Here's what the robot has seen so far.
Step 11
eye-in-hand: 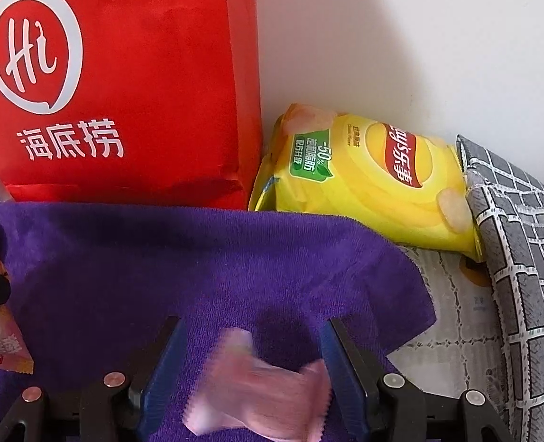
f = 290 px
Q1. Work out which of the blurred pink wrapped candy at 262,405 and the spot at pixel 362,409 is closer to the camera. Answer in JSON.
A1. {"value": "spot at pixel 362,409"}

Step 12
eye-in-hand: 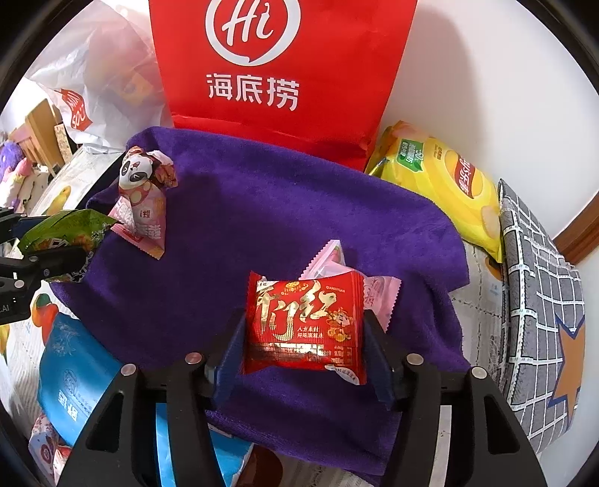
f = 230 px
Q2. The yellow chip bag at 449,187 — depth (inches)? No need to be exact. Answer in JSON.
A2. {"value_in": 7}

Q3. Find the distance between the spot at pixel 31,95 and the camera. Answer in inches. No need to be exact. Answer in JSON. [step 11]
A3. {"value_in": 4}

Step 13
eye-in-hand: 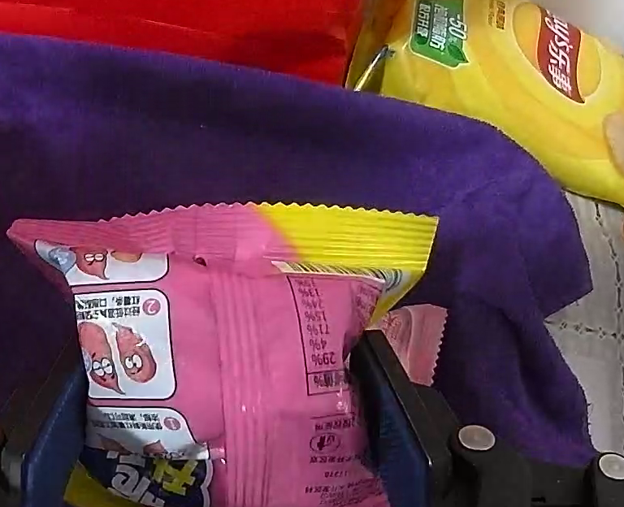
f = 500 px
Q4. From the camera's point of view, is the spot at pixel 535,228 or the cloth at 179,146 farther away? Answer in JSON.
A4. {"value": "cloth at 179,146"}

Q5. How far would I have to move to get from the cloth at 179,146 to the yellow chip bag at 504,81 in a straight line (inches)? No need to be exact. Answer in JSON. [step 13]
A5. {"value_in": 6}

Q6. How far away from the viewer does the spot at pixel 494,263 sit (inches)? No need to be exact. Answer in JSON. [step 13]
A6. {"value_in": 7}

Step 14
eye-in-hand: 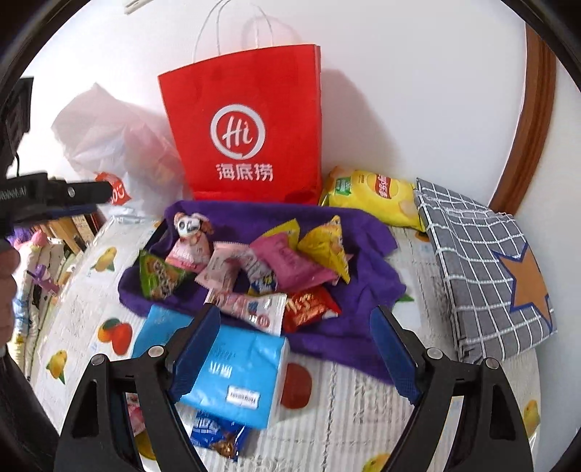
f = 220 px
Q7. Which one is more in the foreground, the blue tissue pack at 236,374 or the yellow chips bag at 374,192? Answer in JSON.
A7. {"value": "blue tissue pack"}

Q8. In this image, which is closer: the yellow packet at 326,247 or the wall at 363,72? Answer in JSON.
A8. {"value": "yellow packet"}

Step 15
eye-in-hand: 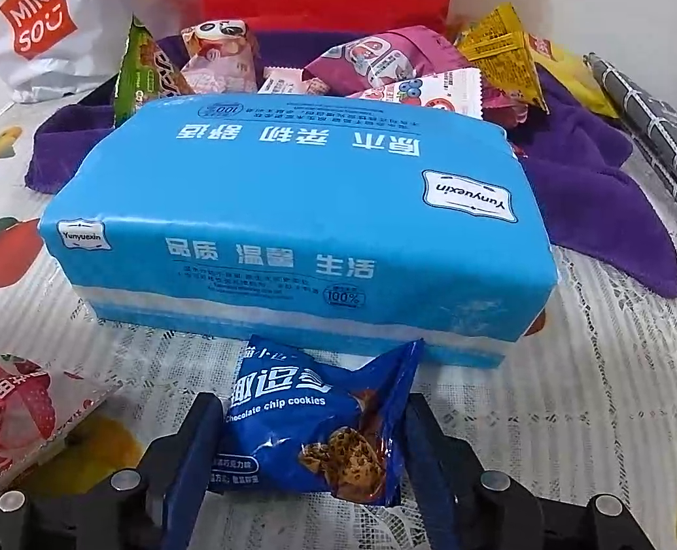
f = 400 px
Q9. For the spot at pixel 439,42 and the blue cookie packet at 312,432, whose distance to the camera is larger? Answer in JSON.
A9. {"value": "spot at pixel 439,42"}

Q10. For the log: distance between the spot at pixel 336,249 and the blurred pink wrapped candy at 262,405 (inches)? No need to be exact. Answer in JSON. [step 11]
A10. {"value_in": 4}

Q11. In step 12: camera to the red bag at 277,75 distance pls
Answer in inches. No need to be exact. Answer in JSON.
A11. {"value_in": 5}

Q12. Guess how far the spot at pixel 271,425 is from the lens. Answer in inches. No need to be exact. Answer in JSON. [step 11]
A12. {"value_in": 5}

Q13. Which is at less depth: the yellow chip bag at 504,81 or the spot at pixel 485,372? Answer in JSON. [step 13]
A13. {"value": "spot at pixel 485,372"}

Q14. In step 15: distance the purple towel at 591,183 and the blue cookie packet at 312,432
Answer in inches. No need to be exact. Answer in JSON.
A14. {"value_in": 7}

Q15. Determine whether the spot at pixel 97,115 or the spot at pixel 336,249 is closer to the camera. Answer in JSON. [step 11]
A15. {"value": "spot at pixel 97,115"}

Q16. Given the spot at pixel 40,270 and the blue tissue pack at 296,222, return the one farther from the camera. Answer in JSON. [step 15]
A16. {"value": "spot at pixel 40,270"}

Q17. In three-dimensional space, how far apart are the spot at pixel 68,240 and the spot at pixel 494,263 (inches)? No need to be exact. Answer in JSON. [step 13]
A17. {"value_in": 5}

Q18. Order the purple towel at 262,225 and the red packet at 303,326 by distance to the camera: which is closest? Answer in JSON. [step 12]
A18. {"value": "red packet"}

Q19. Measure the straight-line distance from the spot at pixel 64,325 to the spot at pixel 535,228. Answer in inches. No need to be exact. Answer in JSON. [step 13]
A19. {"value_in": 7}

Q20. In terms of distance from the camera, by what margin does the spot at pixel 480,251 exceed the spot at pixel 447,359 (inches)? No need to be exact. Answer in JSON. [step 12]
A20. {"value_in": 4}

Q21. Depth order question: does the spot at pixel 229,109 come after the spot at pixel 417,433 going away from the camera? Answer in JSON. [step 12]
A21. {"value": true}

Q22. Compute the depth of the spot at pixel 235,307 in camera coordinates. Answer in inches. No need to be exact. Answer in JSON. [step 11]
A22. {"value_in": 7}

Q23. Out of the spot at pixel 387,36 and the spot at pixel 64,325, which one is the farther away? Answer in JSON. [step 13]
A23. {"value": "spot at pixel 387,36"}

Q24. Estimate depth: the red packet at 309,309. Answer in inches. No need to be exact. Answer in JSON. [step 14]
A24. {"value_in": 9}

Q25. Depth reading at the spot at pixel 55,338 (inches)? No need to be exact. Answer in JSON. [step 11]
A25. {"value_in": 6}

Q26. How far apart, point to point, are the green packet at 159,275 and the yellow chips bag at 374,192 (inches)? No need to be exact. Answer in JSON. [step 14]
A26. {"value_in": 14}

